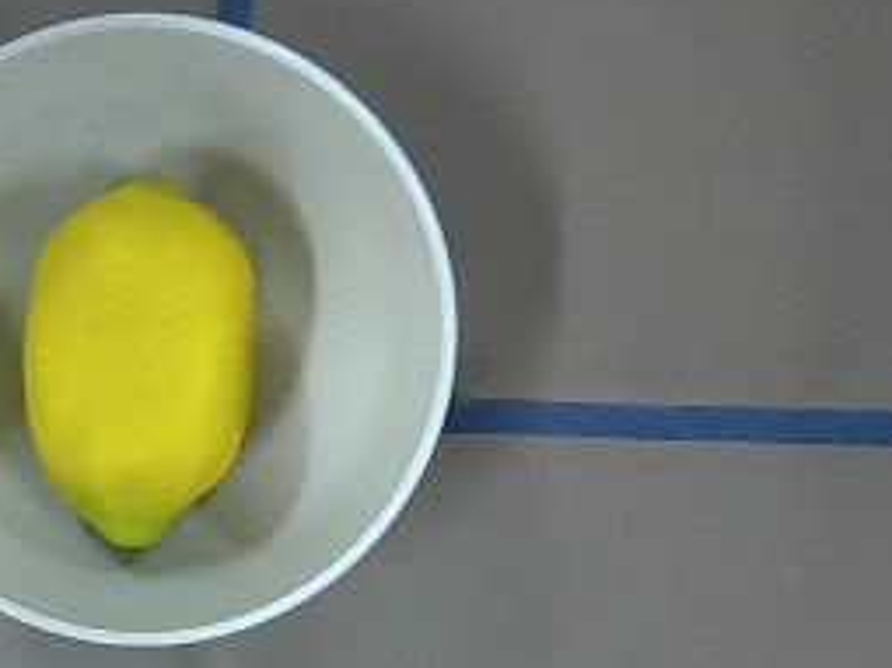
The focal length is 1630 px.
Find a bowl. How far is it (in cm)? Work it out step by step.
Position in the image: (92, 103)
Endpoints: (145, 15), (145, 645)
Apparent span = 645 - 15 = 630 px
Actual span ≈ 15.1 cm
Depth = focal length * actual span / apparent span = 1630 * 15.1 / 630 = 39.1 cm
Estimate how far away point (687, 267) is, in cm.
45.4
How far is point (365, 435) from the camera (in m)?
0.424
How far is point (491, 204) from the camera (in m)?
0.455
